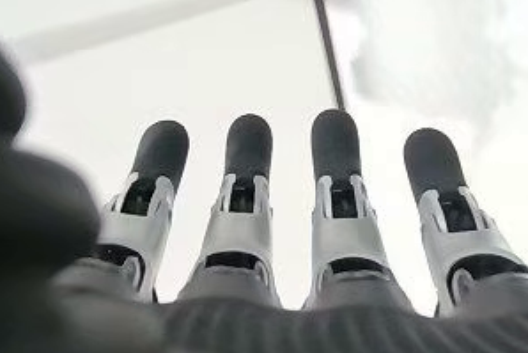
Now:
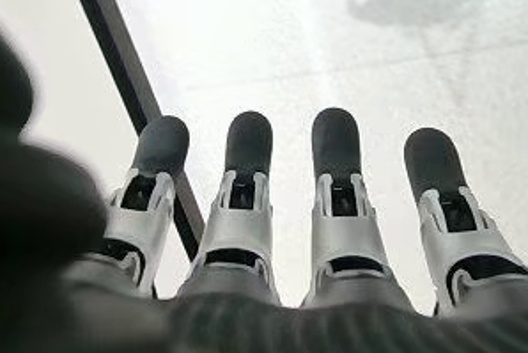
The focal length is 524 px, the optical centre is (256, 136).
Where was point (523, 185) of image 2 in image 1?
out of view
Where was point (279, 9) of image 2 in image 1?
out of view
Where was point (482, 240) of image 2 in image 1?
on the gripper
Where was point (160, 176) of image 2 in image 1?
on the gripper
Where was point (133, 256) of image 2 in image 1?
on the gripper
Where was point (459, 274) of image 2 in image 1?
on the gripper
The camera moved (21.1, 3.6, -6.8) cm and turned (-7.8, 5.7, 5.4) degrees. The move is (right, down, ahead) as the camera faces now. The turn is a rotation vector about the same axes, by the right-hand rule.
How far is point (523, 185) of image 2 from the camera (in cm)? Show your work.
In image 1: out of view, so can't triangulate
Estimated depth ≈ 61.1 cm
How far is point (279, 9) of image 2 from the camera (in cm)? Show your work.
In image 1: out of view, so can't triangulate
Estimated depth ≈ 60.3 cm
